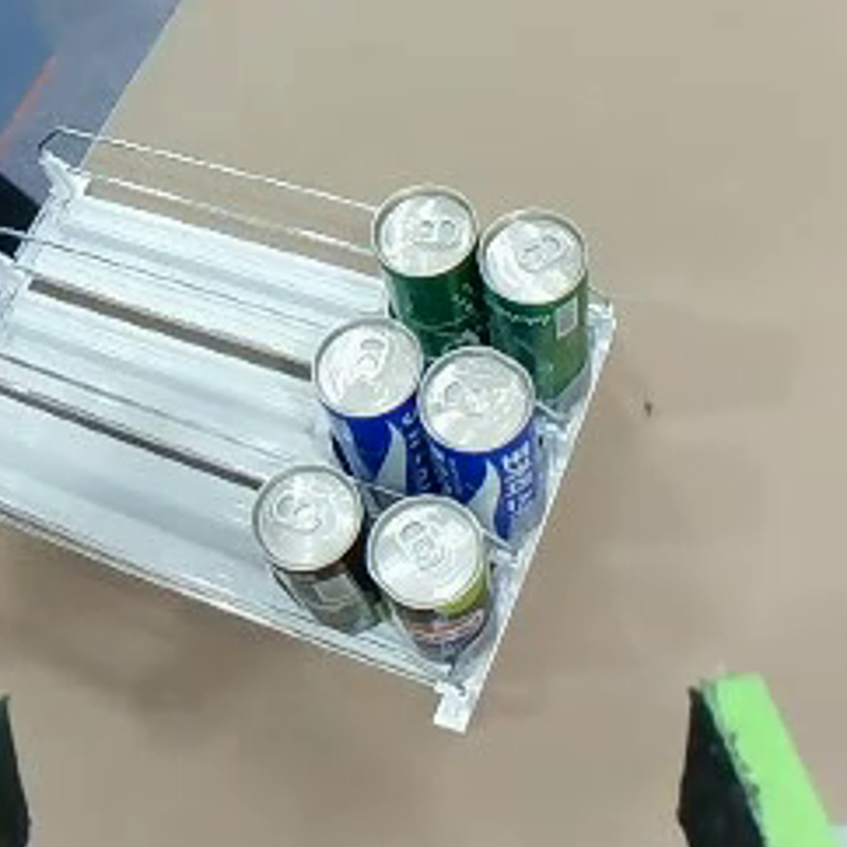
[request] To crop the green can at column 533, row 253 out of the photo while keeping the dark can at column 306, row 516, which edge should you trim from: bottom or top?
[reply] top
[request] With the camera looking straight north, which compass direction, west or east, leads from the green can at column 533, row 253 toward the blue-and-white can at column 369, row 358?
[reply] west
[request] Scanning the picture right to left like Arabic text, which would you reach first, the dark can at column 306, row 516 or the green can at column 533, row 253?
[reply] the green can
